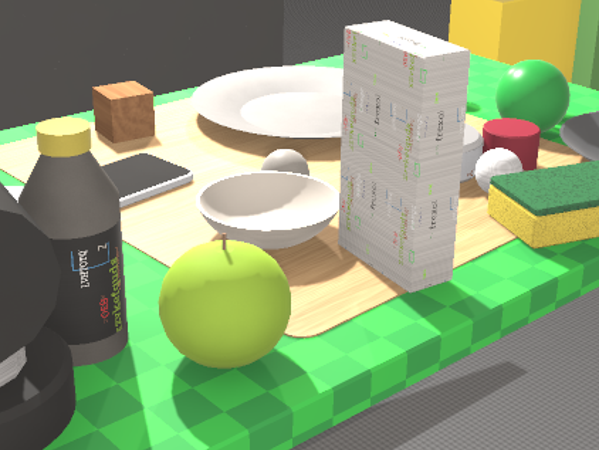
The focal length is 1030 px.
dist the cylinder seen at 513,139 to the surface at 148,189? Use a full sentence.
Answer: The cylinder seen at 513,139 and the surface at 148,189 sit about 31.3 cm from each other.
Depth difference? the surface at 189,114 vs. the surface at 2,190. Use a full sentence.
Answer: The depth of the surface at 189,114 exceeds that of the surface at 2,190 by 51.2 cm.
So how far away from us is the cylinder seen at 513,139 in this picture? Use a full sentence.
Answer: From the lens, the cylinder seen at 513,139 is about 88.3 cm away.
Distance of the ball seen at 496,166 from the lens? Use a full sentence.
Answer: From the look of it, the ball seen at 496,166 is 83.8 cm from the camera.
How far back from the lens is the surface at 148,189? Use a full sentence.
Answer: The surface at 148,189 lies at roughly 84.6 cm from the camera.
